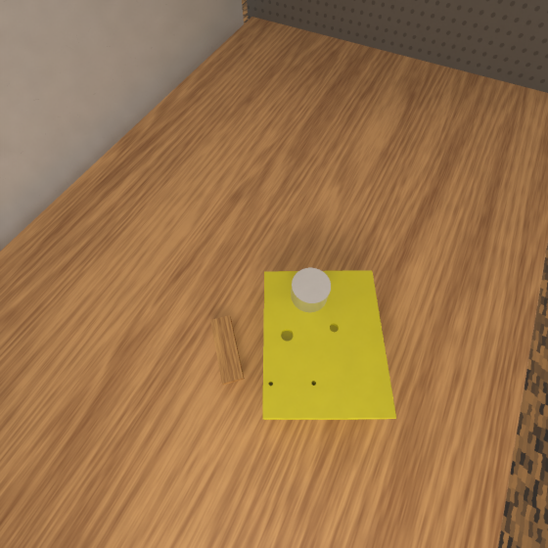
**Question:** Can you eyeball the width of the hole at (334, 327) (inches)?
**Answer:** 0.4 in

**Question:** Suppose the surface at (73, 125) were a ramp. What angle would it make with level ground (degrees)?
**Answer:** 90°

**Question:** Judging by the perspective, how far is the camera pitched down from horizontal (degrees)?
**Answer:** 63°

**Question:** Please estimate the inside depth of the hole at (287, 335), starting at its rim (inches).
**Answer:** 0.2 in

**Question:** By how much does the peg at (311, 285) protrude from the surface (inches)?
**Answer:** 1.1 in

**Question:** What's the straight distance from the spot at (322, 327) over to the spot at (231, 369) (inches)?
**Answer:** 4.7 in

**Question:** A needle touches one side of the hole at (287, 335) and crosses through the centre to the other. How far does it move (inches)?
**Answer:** 0.5 in

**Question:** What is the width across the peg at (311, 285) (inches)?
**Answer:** 1.6 in

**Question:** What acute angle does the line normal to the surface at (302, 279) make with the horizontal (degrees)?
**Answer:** 90°

